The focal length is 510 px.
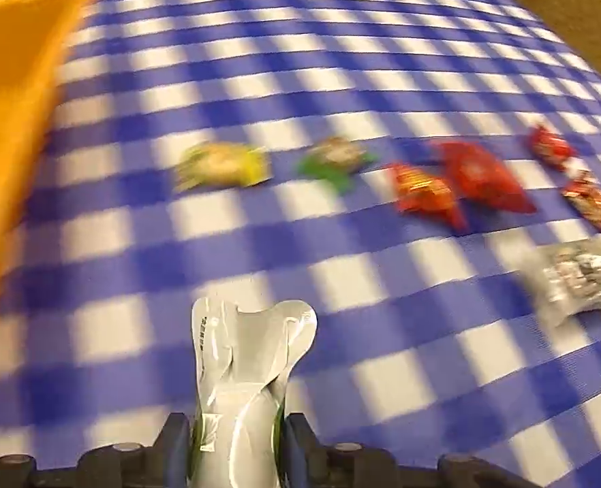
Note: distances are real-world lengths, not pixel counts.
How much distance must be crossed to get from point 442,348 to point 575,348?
0.272 feet

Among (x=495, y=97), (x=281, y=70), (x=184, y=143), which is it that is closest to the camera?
(x=184, y=143)

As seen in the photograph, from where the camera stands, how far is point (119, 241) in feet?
0.77

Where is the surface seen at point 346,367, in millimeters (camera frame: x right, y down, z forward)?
(20, 52, 212)

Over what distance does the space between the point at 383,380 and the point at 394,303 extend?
0.135 ft

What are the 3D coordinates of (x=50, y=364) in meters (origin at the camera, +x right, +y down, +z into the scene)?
(-0.103, 0.049, 0.189)

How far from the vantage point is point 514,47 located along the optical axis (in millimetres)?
468

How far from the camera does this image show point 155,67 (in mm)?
336

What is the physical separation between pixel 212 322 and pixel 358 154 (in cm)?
16.2

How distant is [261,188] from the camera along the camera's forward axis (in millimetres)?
270

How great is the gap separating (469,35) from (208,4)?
0.25m

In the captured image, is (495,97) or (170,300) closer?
(170,300)

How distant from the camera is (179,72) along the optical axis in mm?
336

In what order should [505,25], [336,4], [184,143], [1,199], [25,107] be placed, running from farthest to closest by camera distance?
[505,25] > [336,4] > [184,143] > [25,107] > [1,199]

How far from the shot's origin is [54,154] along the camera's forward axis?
0.27 meters

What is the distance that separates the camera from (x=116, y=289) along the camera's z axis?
218 mm

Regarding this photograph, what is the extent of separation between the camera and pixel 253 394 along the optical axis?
0.14m

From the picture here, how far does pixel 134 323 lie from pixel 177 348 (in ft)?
0.07

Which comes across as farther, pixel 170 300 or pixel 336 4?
pixel 336 4

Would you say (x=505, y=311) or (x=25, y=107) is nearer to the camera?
(x=25, y=107)

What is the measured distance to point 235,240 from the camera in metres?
0.25

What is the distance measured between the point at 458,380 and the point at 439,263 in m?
0.07

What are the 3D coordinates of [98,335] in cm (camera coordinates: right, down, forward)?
(-8.6, 3.8, 20.2)
